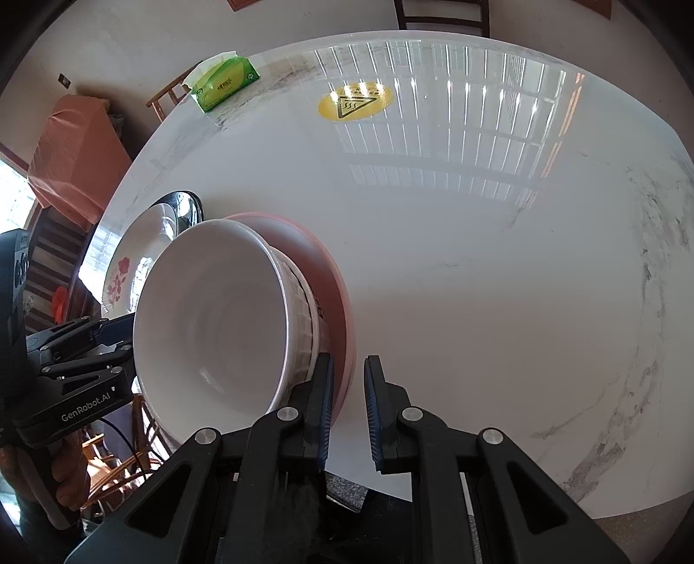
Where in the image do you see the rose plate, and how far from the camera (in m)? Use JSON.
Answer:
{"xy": [143, 256], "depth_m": 0.277}

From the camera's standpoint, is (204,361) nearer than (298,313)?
No

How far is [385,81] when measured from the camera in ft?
0.91

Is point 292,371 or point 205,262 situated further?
point 205,262

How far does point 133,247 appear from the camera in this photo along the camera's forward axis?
27.7cm

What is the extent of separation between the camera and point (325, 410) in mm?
83

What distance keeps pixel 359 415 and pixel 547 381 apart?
141 mm

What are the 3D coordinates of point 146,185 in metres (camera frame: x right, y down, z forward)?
(-0.387, -0.212, 0.377)

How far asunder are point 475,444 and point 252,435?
6.7 cm

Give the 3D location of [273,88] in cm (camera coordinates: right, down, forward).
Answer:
(-12.5, -35.6, 34.7)

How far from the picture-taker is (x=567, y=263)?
0.16 m

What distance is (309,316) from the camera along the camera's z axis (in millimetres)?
117

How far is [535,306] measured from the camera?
0.16m

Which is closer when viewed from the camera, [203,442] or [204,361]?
[203,442]

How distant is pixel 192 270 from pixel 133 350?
63 millimetres

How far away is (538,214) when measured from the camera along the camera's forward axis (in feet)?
0.58

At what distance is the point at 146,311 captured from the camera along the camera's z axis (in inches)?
5.11

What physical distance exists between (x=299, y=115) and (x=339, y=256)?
23.1 cm
